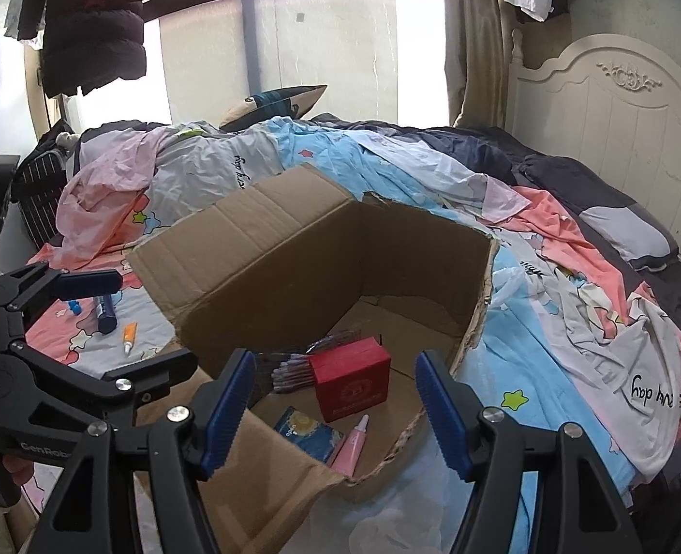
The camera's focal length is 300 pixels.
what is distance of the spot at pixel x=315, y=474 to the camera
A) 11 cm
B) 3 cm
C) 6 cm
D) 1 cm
A
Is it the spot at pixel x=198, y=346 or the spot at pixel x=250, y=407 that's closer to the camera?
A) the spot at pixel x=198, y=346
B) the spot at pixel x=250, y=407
A
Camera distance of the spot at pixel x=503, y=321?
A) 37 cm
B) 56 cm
A
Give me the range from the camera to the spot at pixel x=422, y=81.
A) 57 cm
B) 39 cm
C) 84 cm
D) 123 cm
D
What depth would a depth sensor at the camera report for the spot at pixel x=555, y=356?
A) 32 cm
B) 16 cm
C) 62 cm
A
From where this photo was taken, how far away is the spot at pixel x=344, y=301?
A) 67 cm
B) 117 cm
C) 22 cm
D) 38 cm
D
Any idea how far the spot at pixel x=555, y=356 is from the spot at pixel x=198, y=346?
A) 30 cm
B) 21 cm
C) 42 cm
C
